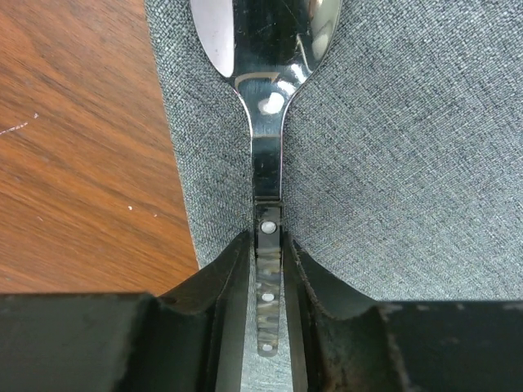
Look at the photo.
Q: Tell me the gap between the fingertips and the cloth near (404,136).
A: 7.3 cm.
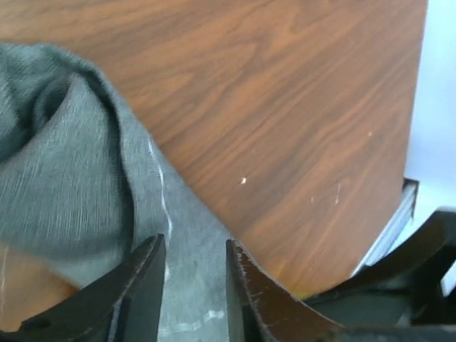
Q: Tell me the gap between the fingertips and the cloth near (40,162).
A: 6.1 cm.
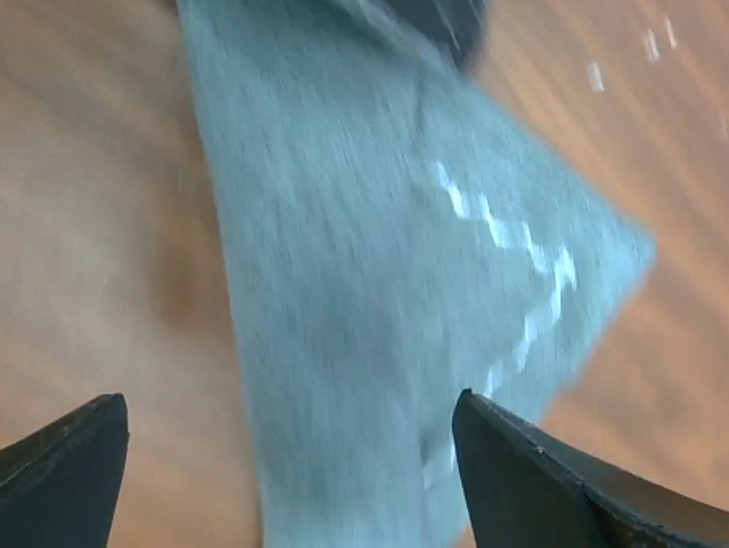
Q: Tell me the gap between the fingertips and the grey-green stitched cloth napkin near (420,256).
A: 8.5 cm.
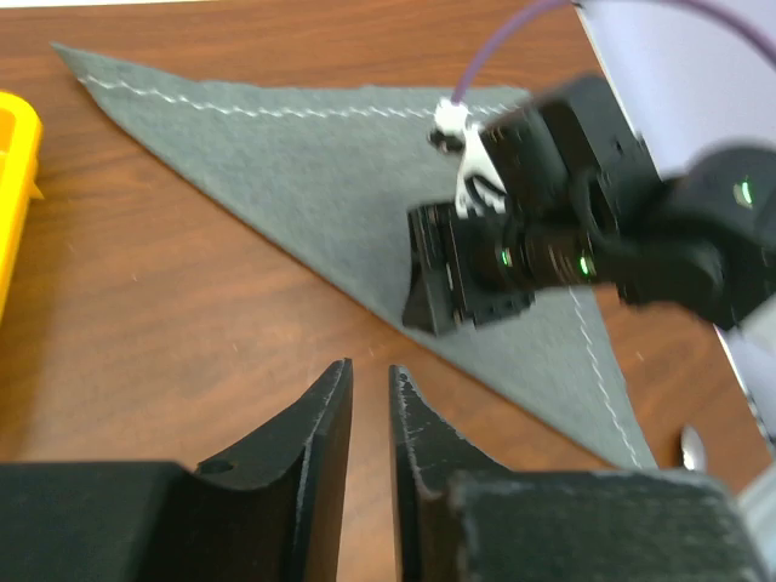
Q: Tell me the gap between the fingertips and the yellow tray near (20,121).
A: 31.7 cm.
